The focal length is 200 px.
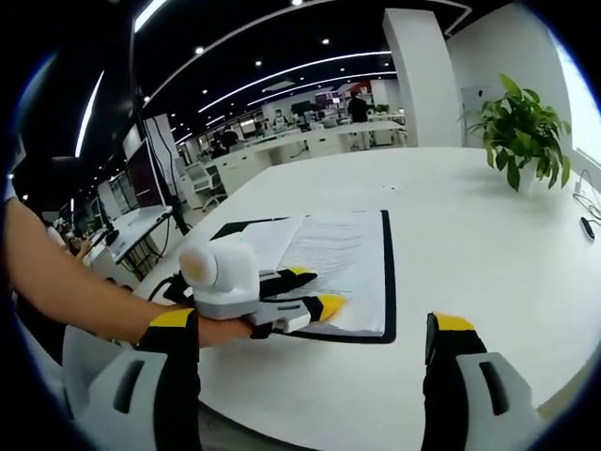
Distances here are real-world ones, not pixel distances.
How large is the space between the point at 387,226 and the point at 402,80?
288.3 centimetres

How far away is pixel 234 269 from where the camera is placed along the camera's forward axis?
153 millimetres

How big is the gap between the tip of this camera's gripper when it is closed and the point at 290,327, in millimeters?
85

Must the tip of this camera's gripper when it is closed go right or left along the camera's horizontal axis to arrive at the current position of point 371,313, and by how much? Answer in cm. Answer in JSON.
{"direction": "right", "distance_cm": 7.4}

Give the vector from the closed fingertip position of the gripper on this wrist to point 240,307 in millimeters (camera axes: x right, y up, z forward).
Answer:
(-66, -8, 39)

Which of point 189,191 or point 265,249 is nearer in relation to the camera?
point 265,249

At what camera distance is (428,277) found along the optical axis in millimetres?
256

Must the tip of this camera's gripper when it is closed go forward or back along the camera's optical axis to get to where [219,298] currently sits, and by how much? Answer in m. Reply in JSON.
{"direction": "forward", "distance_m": 0.026}

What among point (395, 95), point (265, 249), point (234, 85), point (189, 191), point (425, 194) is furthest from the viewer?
point (395, 95)

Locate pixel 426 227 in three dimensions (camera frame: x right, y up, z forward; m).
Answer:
(0.240, 0.006, 0.353)

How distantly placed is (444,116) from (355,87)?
446.2 cm

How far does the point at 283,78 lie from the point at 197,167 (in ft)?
13.670

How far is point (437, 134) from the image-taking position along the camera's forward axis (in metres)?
2.034

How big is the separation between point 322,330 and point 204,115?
6722 mm

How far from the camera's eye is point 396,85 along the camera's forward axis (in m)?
4.753

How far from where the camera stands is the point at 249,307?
170mm

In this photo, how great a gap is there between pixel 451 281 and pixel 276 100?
6809 mm

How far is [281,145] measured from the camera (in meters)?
2.452

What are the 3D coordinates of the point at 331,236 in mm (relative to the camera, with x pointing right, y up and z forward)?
(45, -10, 393)

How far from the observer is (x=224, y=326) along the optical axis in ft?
0.554

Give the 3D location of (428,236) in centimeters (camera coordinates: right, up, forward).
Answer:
(22.9, -1.0, 33.0)

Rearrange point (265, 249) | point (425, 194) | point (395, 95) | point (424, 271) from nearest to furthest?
point (424, 271), point (265, 249), point (425, 194), point (395, 95)

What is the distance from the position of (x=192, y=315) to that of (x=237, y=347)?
0.190 metres

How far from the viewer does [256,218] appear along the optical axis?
58.6cm

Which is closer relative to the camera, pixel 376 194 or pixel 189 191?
pixel 376 194

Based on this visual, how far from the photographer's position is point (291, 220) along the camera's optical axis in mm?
498

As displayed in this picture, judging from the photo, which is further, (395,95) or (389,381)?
(395,95)
